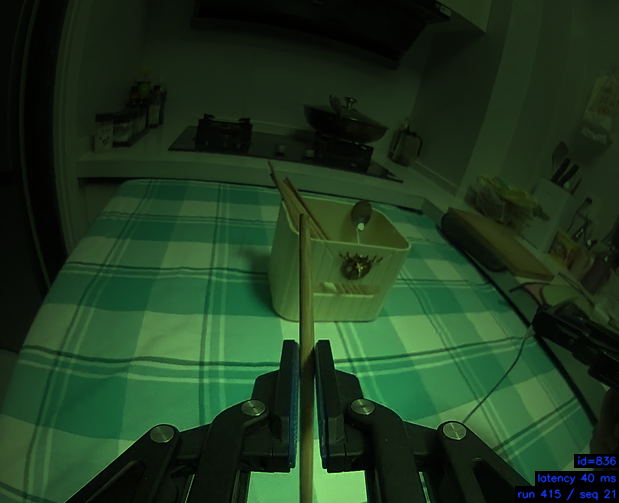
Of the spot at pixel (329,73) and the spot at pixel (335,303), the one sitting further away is the spot at pixel (329,73).
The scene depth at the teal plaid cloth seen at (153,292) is 36 cm.
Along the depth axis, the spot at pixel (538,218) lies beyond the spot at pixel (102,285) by 50 cm.
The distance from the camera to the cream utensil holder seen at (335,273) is 35 cm.
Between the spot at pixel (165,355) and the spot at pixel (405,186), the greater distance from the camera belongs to the spot at pixel (405,186).
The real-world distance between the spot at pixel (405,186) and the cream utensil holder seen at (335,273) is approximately 70 cm.
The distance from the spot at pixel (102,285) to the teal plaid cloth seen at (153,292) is 8 cm.
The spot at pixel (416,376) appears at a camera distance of 34 cm.
